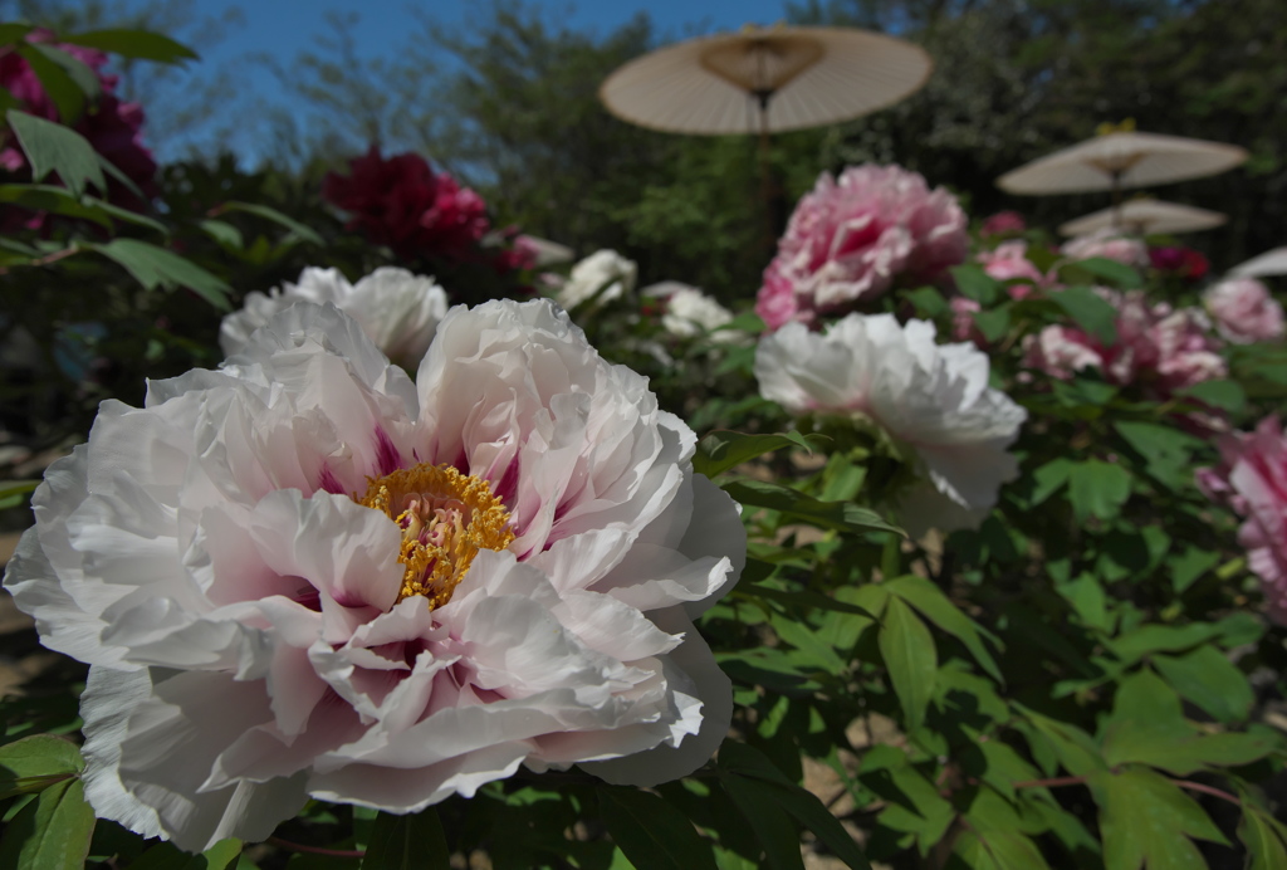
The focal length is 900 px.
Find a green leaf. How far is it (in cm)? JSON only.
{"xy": [807, 507], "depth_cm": 37.9}
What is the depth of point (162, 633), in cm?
25.9
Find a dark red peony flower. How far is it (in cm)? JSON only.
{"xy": [409, 206], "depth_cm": 78.2}
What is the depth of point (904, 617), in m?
0.476
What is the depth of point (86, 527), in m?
0.276
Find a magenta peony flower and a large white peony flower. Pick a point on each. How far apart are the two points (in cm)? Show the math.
Magenta peony flower: pixel (861, 243), depth ~ 70.8 cm
Large white peony flower: pixel (905, 406), depth ~ 49.4 cm
Gap in the image plane ~ 13.7 cm
Depth gap = 70.8 - 49.4 = 21.4 cm
Total distance = sqrt(gap in the image plane**2 + depth gap**2) = sqrt(13.7**2 + 21.4**2) = 25.4 cm
